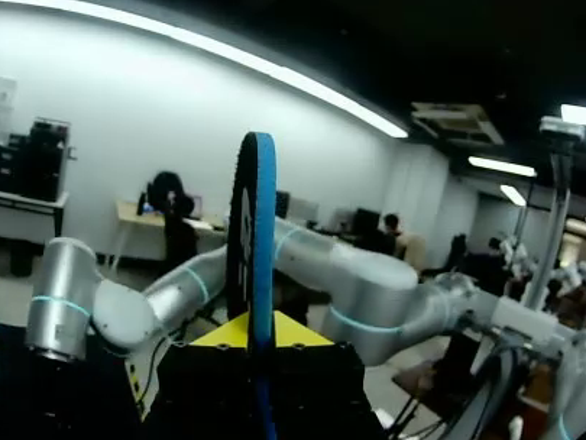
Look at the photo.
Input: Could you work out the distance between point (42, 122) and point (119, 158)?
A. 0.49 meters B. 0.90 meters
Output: B.
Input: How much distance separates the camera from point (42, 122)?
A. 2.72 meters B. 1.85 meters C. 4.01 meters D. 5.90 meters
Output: B.
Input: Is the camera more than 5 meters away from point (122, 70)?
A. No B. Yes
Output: A.
